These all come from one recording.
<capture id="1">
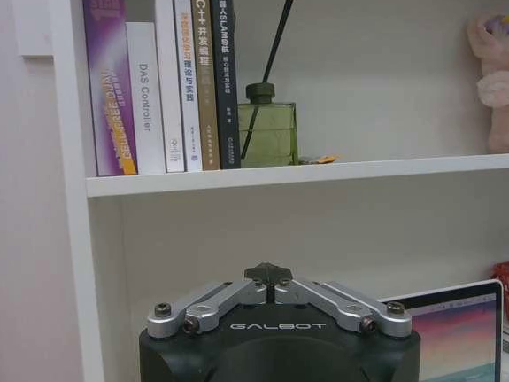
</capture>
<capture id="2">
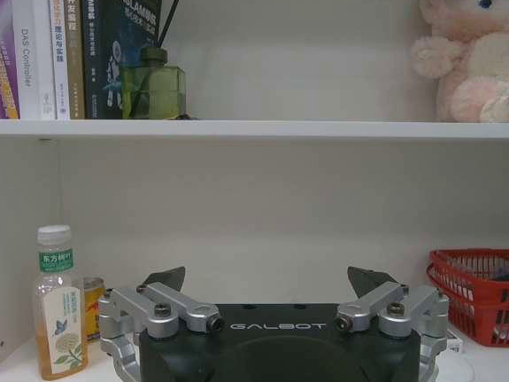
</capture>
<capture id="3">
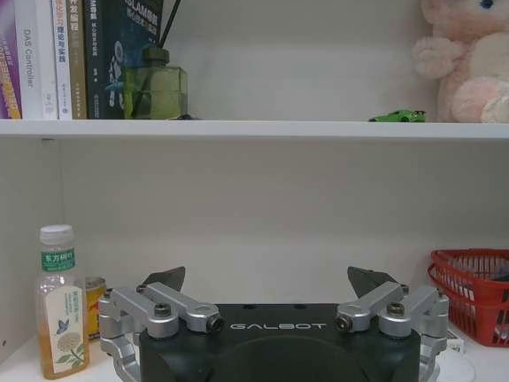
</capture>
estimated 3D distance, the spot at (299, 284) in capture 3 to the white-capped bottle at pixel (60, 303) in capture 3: 42.7 centimetres
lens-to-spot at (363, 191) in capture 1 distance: 66.3 centimetres
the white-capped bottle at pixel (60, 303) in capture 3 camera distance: 45.4 centimetres
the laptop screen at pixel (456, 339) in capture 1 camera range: 34.6 centimetres
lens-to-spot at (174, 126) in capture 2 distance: 42.3 centimetres
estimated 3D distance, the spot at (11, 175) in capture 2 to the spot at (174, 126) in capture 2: 29.1 centimetres
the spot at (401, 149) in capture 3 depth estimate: 67.7 centimetres
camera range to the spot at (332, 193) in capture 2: 68.1 centimetres
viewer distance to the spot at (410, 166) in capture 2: 68.1 centimetres
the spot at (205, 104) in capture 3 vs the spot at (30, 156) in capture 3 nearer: the spot at (30, 156) in capture 3
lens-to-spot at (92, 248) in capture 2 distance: 67.7 centimetres
